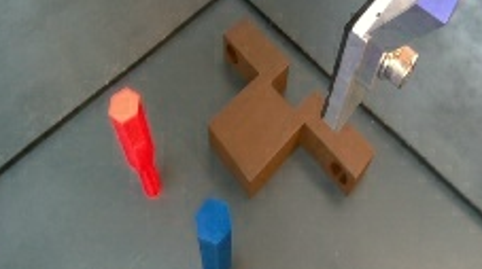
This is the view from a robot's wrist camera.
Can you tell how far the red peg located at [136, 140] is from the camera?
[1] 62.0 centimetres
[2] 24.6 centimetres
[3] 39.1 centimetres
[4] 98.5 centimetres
2
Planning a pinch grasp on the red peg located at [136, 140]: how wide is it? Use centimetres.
2.3 centimetres
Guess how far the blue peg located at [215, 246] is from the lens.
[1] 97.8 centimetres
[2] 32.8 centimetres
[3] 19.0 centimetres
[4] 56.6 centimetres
3
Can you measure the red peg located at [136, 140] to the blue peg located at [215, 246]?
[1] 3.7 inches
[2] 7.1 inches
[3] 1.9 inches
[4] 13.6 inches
1
